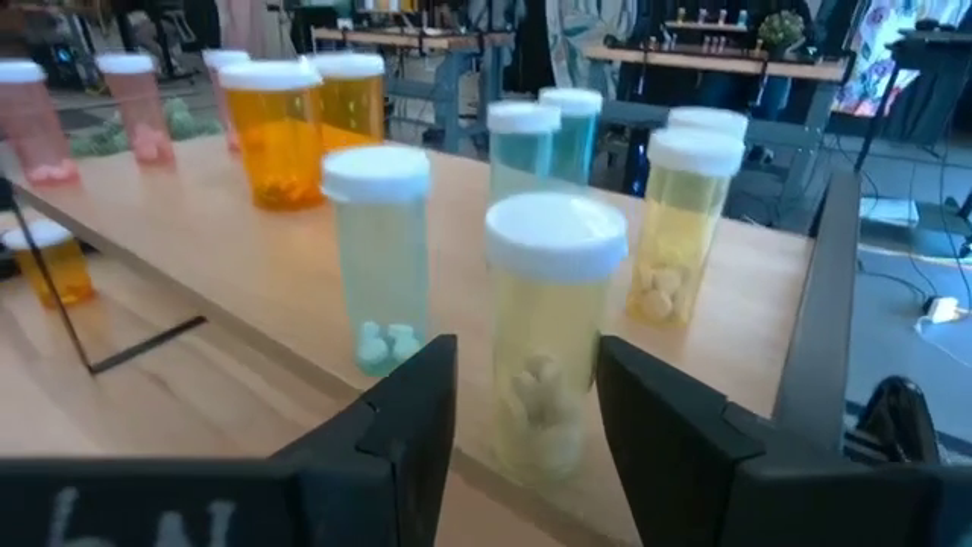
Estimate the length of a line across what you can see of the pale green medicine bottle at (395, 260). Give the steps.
Real span ≈ 2.3 cm
Edges: (340, 260), (427, 260)
Span in pixels = 427 − 340 = 87 px
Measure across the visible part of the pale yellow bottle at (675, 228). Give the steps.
Real span ≈ 6.5 cm
Edges: (652, 322), (700, 130)
Span in pixels = √((700 − 652)² + (322 − 130)²) = 198 px
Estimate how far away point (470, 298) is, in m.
0.18
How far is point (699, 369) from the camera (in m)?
0.15
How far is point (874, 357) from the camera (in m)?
1.64
